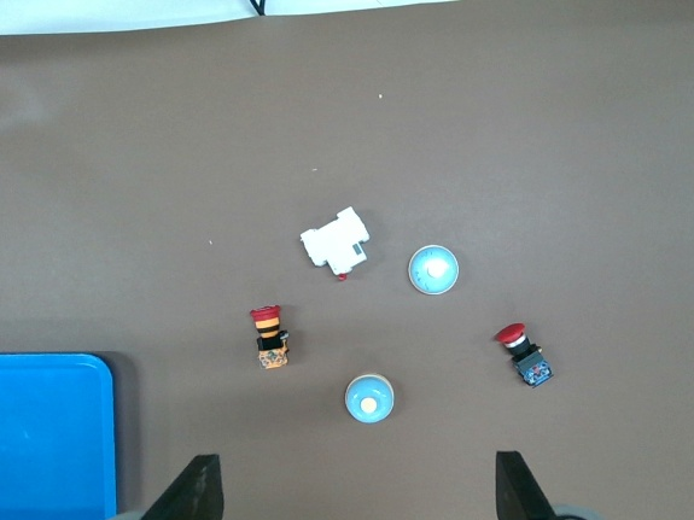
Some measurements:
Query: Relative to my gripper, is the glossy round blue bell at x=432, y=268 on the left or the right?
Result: right
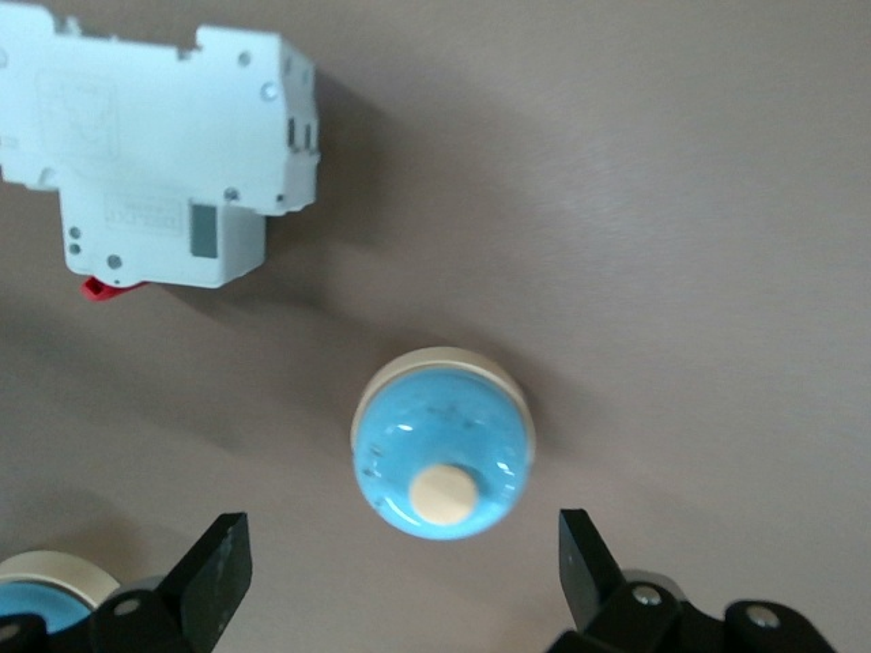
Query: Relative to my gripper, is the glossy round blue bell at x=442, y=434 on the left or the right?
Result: right
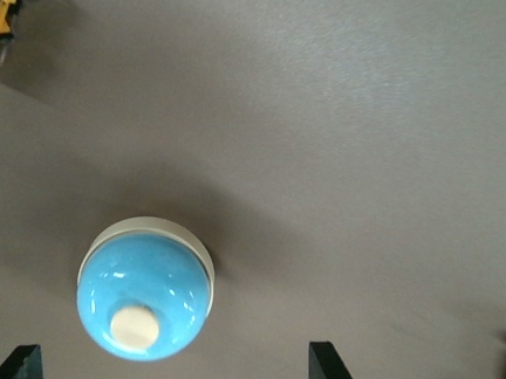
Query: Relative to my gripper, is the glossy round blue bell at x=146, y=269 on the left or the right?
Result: left
